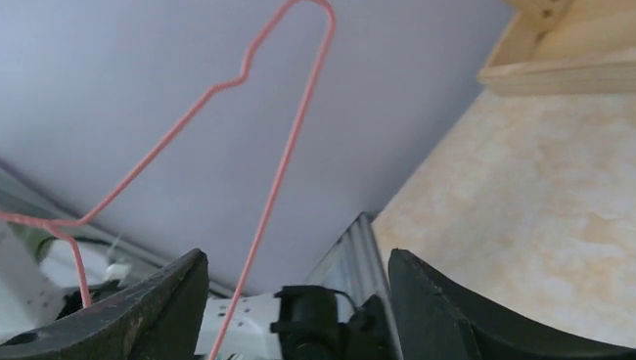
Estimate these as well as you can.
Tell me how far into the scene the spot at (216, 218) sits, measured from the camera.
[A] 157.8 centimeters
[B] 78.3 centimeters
B
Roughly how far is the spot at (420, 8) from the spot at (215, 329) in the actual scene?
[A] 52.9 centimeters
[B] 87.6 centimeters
A
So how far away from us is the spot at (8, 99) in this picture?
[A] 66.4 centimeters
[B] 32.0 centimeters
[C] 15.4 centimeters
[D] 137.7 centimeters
A
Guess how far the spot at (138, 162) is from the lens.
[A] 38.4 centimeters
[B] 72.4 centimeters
B
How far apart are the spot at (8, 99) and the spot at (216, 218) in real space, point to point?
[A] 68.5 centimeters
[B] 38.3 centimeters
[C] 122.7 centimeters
B
